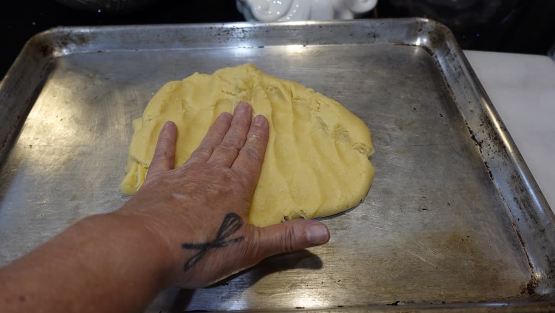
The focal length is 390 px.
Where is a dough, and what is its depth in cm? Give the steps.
Pixel: (294, 146)
Edge pixels: (145, 108), (372, 171)
Span in the image = √((372 − 145)² + (171 − 108)²) = 236 px
Physical span ≈ 22.0 cm
Depth = focal length × physical span ÷ span in the image = 390 × 22.0 ÷ 236 = 36.4 cm
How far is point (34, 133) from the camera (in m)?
0.40
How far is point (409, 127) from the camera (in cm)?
40.4
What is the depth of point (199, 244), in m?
0.26
